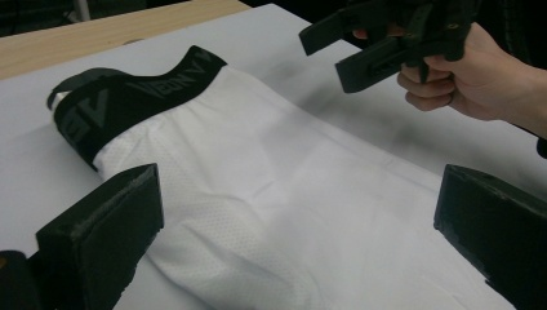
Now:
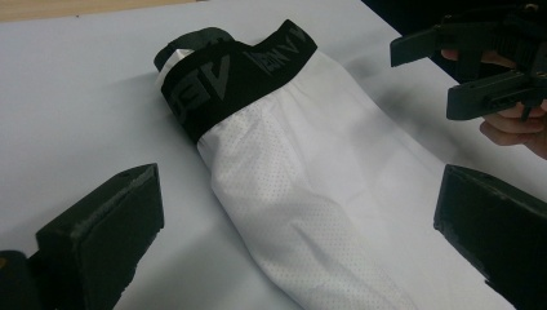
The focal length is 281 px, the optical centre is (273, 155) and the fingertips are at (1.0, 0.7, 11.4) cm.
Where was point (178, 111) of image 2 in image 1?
[73, 146]
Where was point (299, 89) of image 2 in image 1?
[205, 105]
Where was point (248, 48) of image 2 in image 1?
[140, 79]
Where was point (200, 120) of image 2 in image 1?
[87, 149]
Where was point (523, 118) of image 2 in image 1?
[422, 80]
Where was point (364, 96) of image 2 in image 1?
[280, 98]
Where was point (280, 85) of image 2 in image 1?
[176, 105]
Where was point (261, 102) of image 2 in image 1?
[148, 123]
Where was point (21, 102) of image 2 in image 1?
out of view
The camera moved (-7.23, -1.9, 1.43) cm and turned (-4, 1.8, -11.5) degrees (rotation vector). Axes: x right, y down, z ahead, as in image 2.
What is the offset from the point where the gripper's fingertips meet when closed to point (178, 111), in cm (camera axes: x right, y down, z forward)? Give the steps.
In image 1: (73, 146)
Lens distortion: small
Without the rotation = (73, 146) rotated by (4, -1.8, 11.5) degrees = (65, 84)
Disparity in x = 65 - 178 = -113 px
Pixels from centre = 65 - 273 = -208 px
Depth = (focal length * move right - pixels from centre * move ahead) / disparity = (281 * (-7.23) - (-208) * 1.43) / (-113) = (-2031.63 - (-297.44)) / (-113) = -1734.19 / (-113) = 15.3 cm
Right of the camera = (x - centre x) * depth / focal length = (178 - 273) * 15.3 / 281 = -5.2 cm
Down from the camera = (y - centre y) * depth / focal length = (111 - 155) * 15.3 / 281 = -2.4 cm
Offset = (right, down, depth) - fingertips = (-5.2, -2.4, 15.3) - (1.0, 0.7, 11.4) = (-6.2, -3.1, 3.9) cm
Would the fingertips close on that exact spot? no
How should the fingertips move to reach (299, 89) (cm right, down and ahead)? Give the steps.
In image 1: (205, 105)
Lens distortion: small
Without the rotation = (205, 105) rotated by (4, -1.8, 11.5) degrees = (208, 70)
Disparity in x = 208 - 299 = -91 px
Pixels from centre = 208 - 273 = -65 px
Depth = (focal length * move right - pixels from centre * move ahead) / disparity = (281 * (-7.23) - (-65) * 1.43) / (-91) = (-2031.63 - (-92.95)) / (-91) = -1938.68 / (-91) = 21.3 cm
Right of the camera = (x - centre x) * depth / focal length = (299 - 273) * 21.3 / 281 = 2.0 cm
Down from the camera = (y - centre y) * depth / focal length = (89 - 155) * 21.3 / 281 = -5.0 cm
Offset = (right, down, depth) - fingertips = (2.0, -5.0, 21.3) - (1.0, 0.7, 11.4) = (1.0, -5.7, 9.9) cm
Would the fingertips close on that exact spot? no
